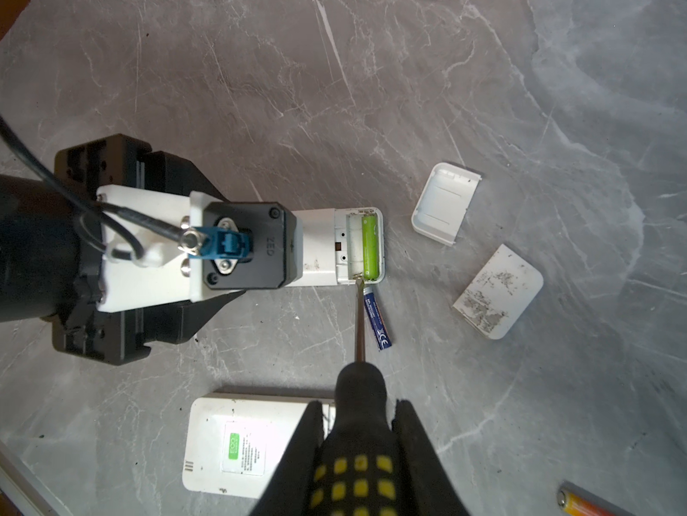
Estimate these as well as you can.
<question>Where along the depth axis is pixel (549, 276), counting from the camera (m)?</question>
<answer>0.195 m from the camera.</answer>
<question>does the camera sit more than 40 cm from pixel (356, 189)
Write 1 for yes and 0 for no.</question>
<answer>0</answer>
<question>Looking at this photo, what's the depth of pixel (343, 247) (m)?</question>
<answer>Roughly 0.214 m.</answer>
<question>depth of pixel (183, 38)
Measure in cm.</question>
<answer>It's roughly 32.6 cm from the lens.</answer>
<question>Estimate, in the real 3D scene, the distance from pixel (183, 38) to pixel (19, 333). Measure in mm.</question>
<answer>Around 320 mm.</answer>
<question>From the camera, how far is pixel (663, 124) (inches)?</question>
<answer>The depth is 7.8 in.</answer>
